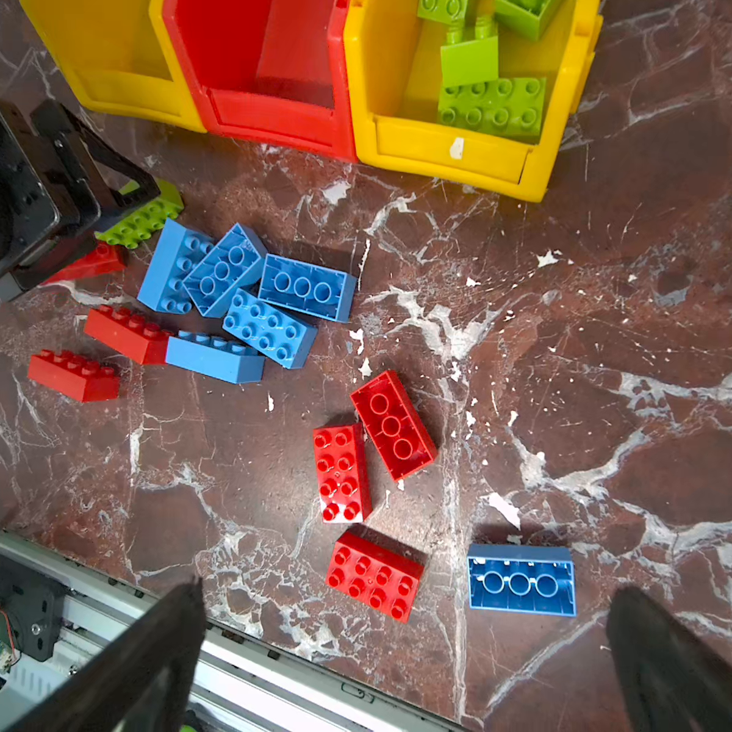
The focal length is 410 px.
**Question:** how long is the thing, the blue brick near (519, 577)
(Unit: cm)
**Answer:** 6.5 cm

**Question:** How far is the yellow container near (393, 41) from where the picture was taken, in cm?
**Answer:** 24.9 cm

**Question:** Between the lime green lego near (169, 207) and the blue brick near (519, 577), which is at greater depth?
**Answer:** The lime green lego

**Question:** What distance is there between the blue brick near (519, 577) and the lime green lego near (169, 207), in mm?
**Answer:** 364 mm

